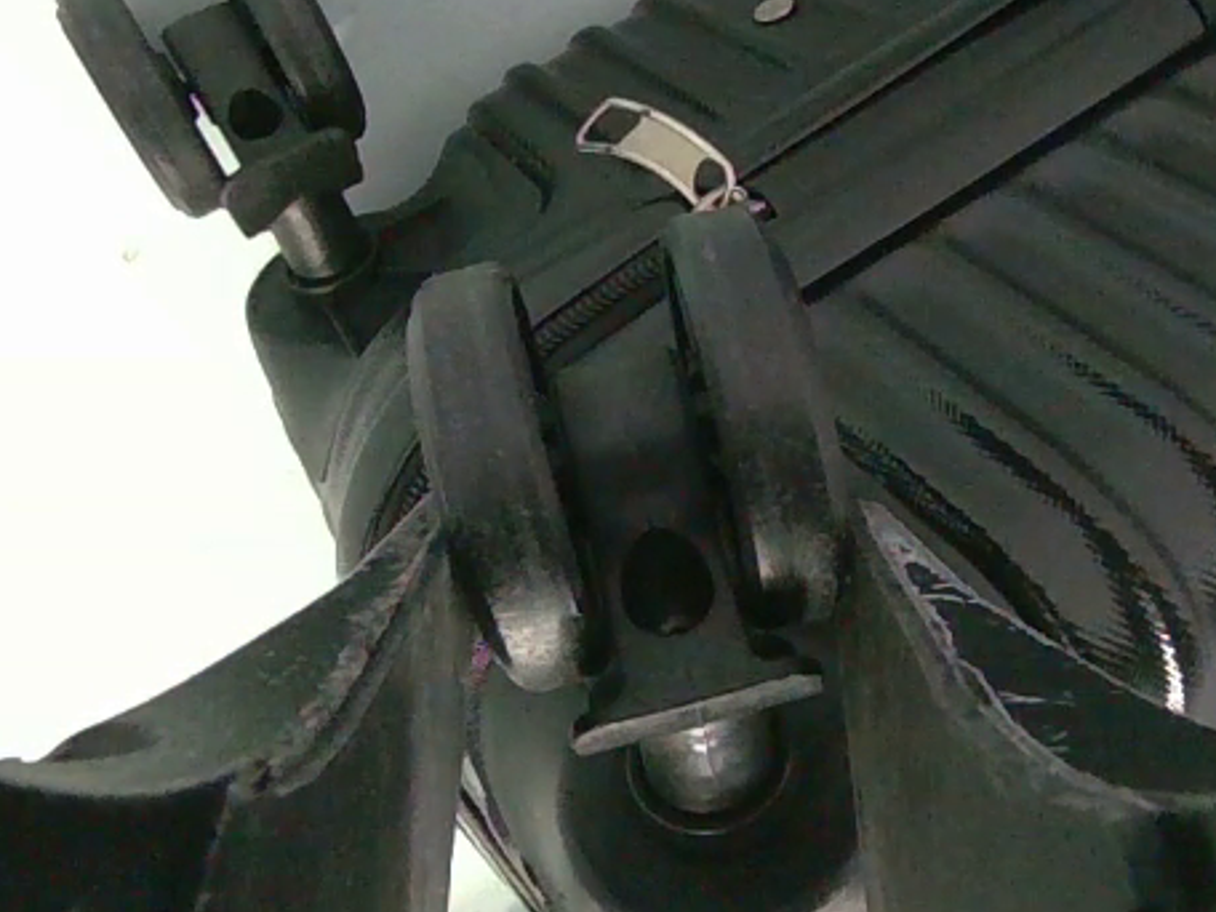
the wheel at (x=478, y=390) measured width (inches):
0.5
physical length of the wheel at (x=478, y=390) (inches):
2.0
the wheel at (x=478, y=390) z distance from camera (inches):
5.1
